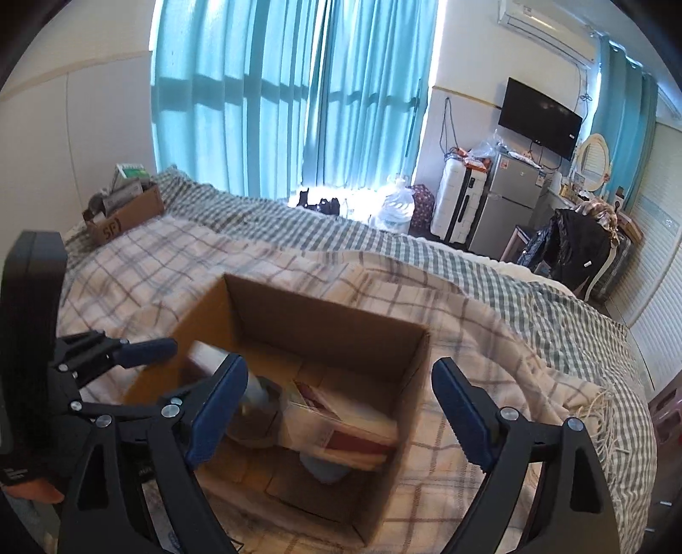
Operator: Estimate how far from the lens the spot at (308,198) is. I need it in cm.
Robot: 210.6
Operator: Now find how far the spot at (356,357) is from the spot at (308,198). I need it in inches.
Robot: 79.5
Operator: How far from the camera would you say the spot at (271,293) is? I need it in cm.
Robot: 25.4
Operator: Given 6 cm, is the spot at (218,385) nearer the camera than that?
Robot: No
